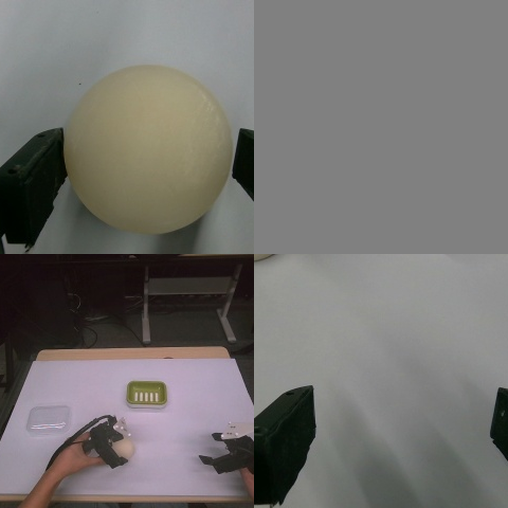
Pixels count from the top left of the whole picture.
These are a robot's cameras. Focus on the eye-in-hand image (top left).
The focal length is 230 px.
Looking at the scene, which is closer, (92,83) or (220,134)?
(220,134)

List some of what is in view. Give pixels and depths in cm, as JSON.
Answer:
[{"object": "ball", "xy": [148, 148], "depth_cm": 7.5}]

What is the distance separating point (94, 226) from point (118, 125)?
6.5cm

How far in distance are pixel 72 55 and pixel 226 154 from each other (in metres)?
0.094

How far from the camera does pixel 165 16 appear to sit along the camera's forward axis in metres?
0.131

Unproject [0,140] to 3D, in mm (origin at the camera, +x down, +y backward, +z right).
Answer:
(7, -121, -66)

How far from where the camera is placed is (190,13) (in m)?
0.131

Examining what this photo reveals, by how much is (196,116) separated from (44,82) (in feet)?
0.280

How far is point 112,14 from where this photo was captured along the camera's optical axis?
0.130 metres

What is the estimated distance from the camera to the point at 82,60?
4.98 inches

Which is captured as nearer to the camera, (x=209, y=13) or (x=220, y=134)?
(x=220, y=134)

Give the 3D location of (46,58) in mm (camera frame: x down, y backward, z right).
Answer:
(-37, -126, -44)

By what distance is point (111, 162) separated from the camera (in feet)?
0.296

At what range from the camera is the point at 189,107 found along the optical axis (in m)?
0.078

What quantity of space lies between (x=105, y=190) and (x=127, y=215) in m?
0.013

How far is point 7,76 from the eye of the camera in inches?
4.92

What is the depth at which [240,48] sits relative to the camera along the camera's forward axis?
129 mm
